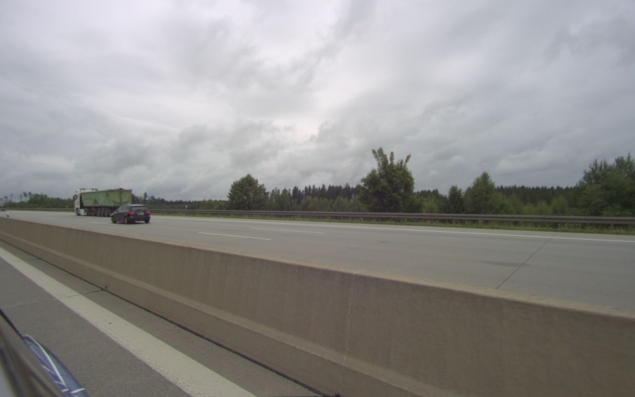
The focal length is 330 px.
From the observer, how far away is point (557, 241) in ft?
42.1

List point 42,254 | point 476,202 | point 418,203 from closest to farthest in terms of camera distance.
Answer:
point 42,254 → point 418,203 → point 476,202

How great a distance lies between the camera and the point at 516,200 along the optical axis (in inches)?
2131

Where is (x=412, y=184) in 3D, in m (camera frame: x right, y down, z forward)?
(8.40, -1.05, 27.65)

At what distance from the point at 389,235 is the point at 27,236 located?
13774 millimetres

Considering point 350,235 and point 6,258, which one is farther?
point 350,235

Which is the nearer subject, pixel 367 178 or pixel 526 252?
pixel 526 252

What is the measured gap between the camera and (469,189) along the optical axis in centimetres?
5364

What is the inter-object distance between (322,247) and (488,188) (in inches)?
1891

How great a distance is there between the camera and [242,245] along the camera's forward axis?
1276 cm

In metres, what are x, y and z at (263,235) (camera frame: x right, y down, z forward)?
(-2.49, 1.87, 16.73)

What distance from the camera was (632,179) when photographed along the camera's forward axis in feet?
124

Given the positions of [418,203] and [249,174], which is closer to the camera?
[418,203]

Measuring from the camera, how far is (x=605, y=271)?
742cm

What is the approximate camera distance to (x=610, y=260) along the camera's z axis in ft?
28.6

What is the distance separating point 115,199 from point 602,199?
5794cm

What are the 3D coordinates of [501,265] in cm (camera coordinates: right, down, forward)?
(471, 165, 824)

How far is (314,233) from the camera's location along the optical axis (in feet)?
57.5

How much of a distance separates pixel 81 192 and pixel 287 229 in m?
41.3

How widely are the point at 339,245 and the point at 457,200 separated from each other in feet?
156

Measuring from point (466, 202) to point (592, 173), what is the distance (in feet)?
52.9

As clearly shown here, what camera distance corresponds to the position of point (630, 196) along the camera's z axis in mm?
39451

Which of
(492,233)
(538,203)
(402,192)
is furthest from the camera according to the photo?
(538,203)
